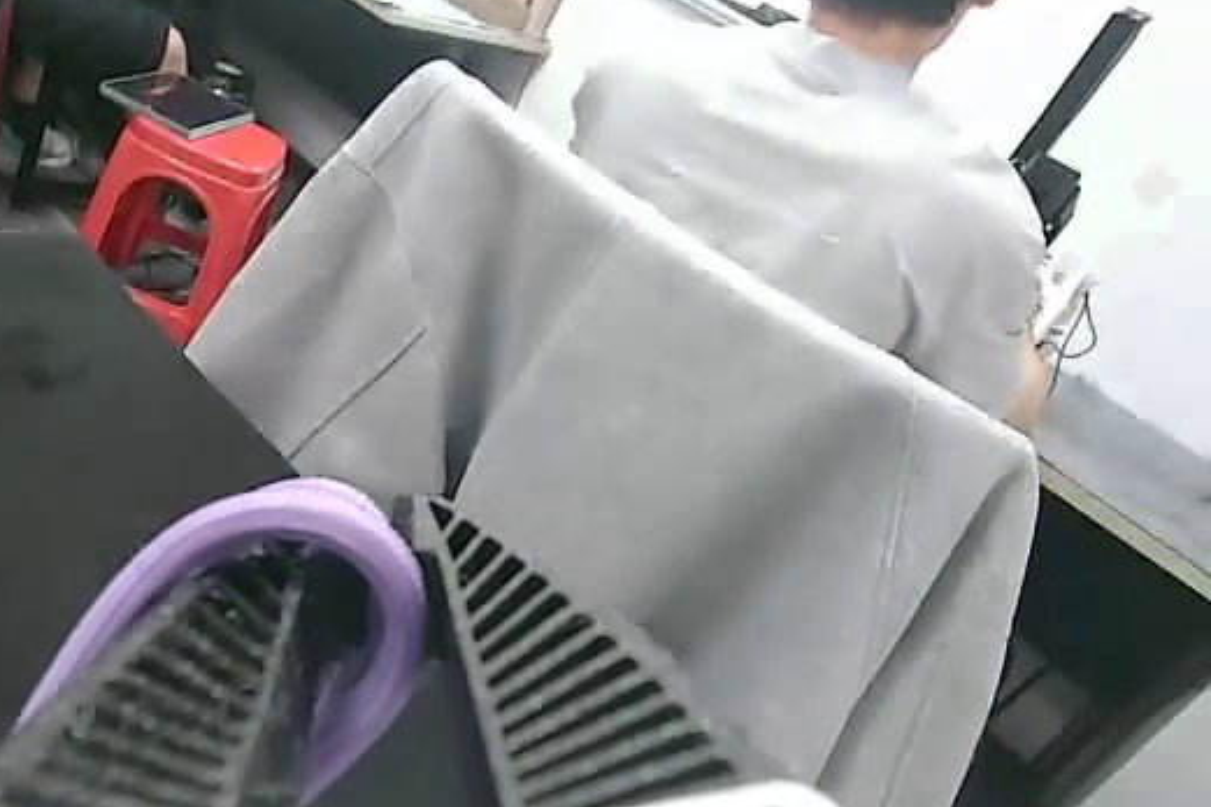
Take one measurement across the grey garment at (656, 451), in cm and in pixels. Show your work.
Actual span ~ 53.4 cm
Edges: (291, 211), (995, 675)
Apparent span = sqrt((995 - 291)**2 + (675 - 211)**2) = 843 px
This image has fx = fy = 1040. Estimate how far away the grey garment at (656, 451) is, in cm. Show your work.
Depth = focal length * actual span / apparent span = 1040 * 53.4 / 843 = 65.9 cm
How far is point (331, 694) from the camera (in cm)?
11.9
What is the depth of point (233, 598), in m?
0.109
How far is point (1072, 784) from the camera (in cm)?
161.4
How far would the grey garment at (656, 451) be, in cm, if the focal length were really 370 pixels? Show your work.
Depth = focal length * actual span / apparent span = 370 * 53.4 / 843 = 23.4 cm
